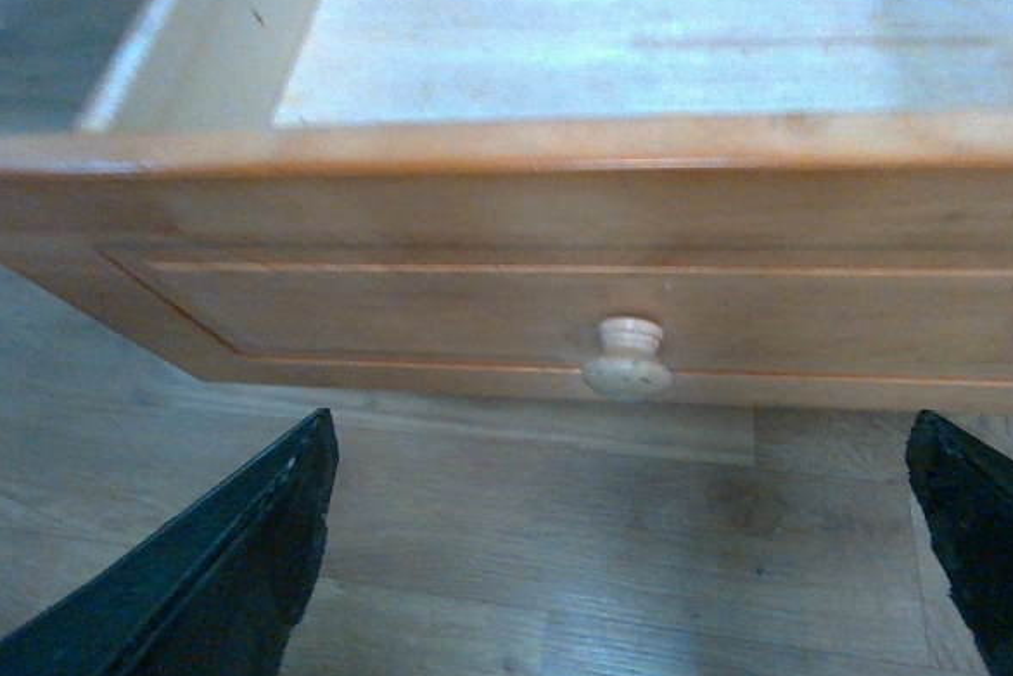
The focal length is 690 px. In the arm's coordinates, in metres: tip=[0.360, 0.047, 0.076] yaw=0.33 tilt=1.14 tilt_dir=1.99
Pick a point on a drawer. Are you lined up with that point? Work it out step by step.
Drawer: at (346, 220)
Spot straight below the gripper: (674, 673)
Error right in the picture ≈ -0.061 m
Error up in the picture ≈ 0.063 m
Picture right, in the arm's axes = (cos(yaw), sin(yaw)) = (cos(0.33), sin(0.33)) = (0.946, 0.324)
Picture up, in the arm's axes = (-sin(yaw), cos(yaw)) = (-0.324, 0.946)
Move = error right × picture right + error up × picture up = -0.061 × (0.946, 0.324) + 0.063 × (-0.324, 0.946) = (-0.078, 0.040) m
Target = tip + move = (0.360, 0.047) + (-0.078, 0.040) = (0.282, 0.087) m
Length of the move = √((-0.078)² + 0.040²) = 0.088 m
Lined up (within 0.02 m)? 0.088 ≥ 0.02, so no
